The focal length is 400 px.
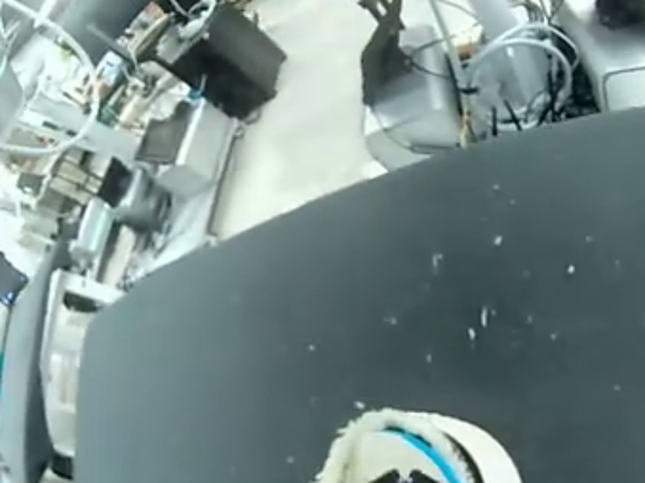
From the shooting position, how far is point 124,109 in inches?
109.44

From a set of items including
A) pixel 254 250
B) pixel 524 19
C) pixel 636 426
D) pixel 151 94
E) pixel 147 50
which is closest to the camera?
pixel 636 426

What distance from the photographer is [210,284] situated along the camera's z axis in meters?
0.315

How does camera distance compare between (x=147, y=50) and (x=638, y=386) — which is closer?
(x=638, y=386)

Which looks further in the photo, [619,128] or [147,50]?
[147,50]

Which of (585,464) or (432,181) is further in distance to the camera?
(432,181)

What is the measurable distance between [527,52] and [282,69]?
1674mm

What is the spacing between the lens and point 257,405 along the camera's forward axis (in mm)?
229

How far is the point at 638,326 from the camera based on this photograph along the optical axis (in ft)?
0.395

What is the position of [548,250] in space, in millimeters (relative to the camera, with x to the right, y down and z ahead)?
(99, 0, 159)

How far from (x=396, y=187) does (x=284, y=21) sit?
2.931 metres

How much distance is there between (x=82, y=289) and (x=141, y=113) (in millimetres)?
2260

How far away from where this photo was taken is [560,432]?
0.123 metres

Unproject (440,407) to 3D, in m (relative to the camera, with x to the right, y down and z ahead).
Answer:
(0.051, 0.072, 0.159)

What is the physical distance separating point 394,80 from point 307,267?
0.869 meters

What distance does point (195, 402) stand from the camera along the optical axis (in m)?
0.272

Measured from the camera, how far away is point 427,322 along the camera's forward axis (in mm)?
182

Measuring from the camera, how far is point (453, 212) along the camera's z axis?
0.199 meters

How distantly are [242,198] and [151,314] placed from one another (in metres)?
1.452

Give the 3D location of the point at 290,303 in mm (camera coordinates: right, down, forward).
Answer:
(-20, 37, 246)

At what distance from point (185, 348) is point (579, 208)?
0.950 feet

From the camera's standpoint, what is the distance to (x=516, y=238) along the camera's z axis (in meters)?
0.171

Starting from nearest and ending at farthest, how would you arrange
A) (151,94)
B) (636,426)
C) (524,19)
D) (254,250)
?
(636,426) → (254,250) → (524,19) → (151,94)
